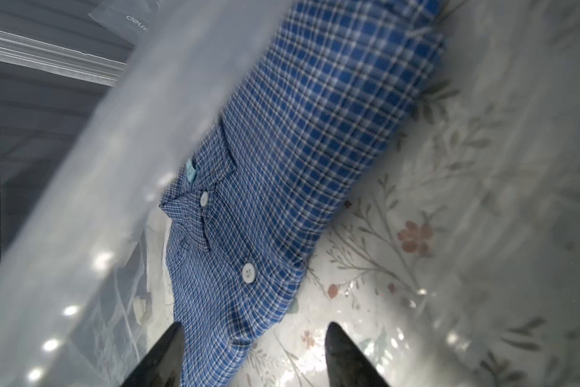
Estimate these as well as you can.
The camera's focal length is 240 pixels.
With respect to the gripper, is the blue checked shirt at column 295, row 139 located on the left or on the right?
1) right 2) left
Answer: 1)
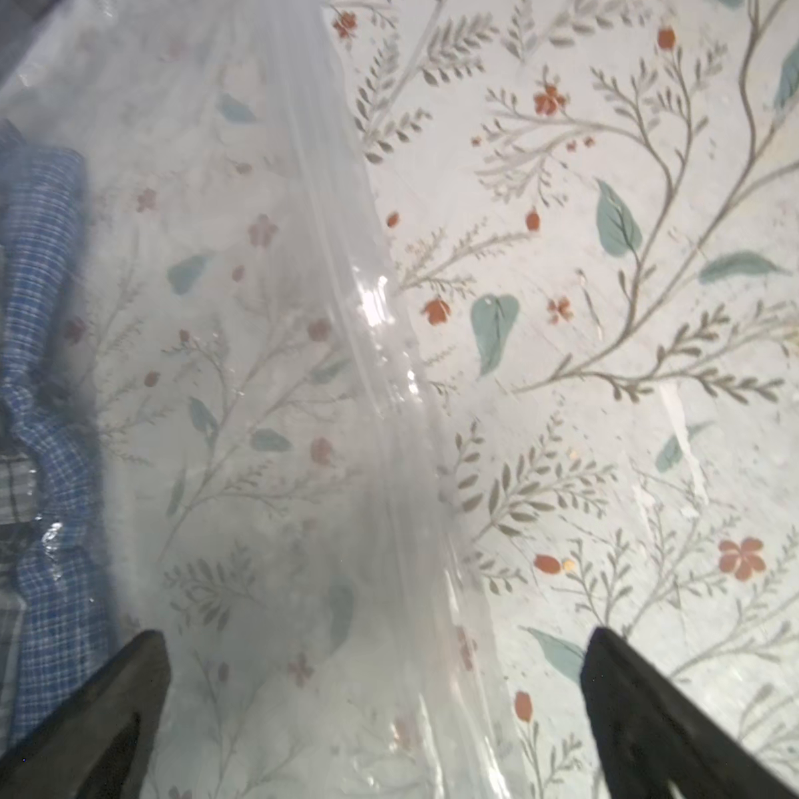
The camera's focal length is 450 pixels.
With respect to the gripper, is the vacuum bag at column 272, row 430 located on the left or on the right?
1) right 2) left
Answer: 2)
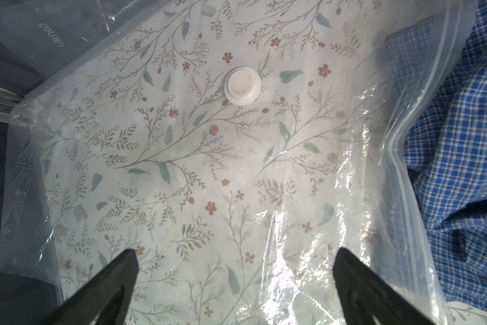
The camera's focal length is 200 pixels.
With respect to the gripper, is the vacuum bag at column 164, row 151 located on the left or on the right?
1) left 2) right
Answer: 1)
